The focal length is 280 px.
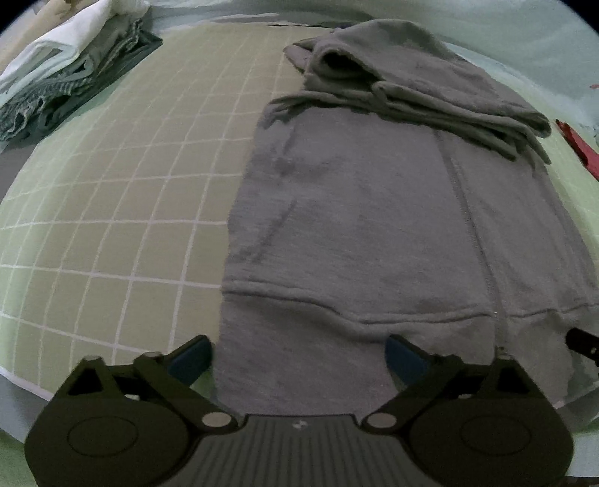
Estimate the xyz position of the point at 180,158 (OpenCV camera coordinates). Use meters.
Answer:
(-0.109, -0.104, 0.220)

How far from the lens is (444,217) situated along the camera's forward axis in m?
0.200

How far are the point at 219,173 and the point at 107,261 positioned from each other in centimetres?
11.4

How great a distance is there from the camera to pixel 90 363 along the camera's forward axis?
7.6cm

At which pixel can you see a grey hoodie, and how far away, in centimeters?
(374, 209), 19.4 centimeters

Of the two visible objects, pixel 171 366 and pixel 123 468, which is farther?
pixel 171 366

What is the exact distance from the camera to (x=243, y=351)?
0.143 metres

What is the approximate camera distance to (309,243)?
17.5 cm

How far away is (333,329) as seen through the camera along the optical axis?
14.9 cm

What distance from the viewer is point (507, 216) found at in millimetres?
209

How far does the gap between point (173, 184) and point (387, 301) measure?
186mm

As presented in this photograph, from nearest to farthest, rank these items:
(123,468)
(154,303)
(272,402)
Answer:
(123,468)
(272,402)
(154,303)

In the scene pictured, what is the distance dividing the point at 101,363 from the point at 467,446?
0.114m

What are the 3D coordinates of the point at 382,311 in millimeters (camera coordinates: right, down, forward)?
(46, 22, 155)

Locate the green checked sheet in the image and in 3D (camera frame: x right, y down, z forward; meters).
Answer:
[123,194], at (-0.155, -0.069, 0.200)

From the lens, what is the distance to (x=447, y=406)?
0.197 ft

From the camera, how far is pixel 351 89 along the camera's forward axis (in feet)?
0.783

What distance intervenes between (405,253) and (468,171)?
0.141 meters

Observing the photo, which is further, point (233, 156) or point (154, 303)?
point (233, 156)
